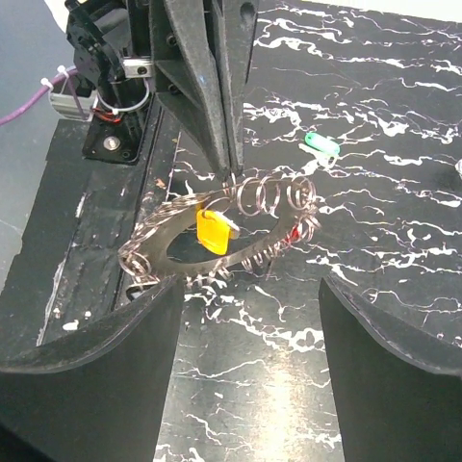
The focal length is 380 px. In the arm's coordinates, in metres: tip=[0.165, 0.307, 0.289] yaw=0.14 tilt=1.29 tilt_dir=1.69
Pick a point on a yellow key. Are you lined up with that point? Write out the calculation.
Yellow key: pixel (214, 228)
Where the gripper would land if lowered vertically: (229, 359)
Offset right in the image ≈ -0.017 m
Offset up in the image ≈ 0.050 m
Image right, in the arm's axes = (cos(yaw), sin(yaw)) = (cos(0.14), sin(0.14)) = (0.990, 0.140)
Image up, in the arm's axes = (-sin(yaw), cos(yaw)) = (-0.140, 0.990)
Move = offset right * image right + offset up * image up = -0.017 * (0.990, 0.140) + 0.050 * (-0.140, 0.990) = (-0.024, 0.047) m
New position = tip + move = (0.165, 0.307) + (-0.024, 0.047) = (0.141, 0.354) m
Length of the move = sqrt((-0.024)^2 + 0.047^2) = 0.053 m
Lined up (within 0.02 m)? 0.053 >= 0.02, so no
